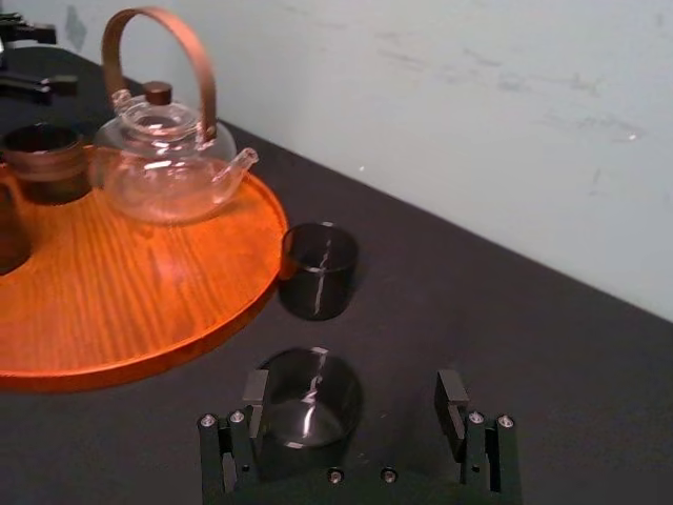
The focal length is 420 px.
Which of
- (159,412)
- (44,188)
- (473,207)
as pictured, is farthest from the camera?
(473,207)

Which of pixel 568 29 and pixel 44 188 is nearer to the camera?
pixel 568 29

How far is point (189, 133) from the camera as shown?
0.393 m

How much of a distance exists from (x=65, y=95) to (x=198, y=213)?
170mm

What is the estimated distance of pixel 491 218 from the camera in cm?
49.1

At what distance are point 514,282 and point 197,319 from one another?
0.318m

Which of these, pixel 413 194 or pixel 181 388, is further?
pixel 413 194

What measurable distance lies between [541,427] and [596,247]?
0.230 meters

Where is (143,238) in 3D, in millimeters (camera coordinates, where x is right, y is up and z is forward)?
(-190, 20, 401)

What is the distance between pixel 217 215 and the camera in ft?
1.463

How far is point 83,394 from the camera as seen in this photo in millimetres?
275

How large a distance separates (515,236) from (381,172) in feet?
0.608

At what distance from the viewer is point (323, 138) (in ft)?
1.864

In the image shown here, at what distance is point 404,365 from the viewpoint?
33.2 cm

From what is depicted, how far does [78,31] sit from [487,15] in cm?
74.7

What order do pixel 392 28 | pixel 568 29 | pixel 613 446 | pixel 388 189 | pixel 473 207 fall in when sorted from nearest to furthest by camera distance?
pixel 613 446 < pixel 568 29 < pixel 392 28 < pixel 473 207 < pixel 388 189

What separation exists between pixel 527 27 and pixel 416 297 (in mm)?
272

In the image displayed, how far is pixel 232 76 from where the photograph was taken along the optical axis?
1.990 feet

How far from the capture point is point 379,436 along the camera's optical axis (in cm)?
28.3

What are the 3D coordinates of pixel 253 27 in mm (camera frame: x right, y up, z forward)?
(-113, 307, 545)

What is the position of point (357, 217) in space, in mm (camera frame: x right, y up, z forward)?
(21, 49, 488)

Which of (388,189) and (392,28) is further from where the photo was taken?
(388,189)

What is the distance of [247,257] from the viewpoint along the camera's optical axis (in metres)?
0.401
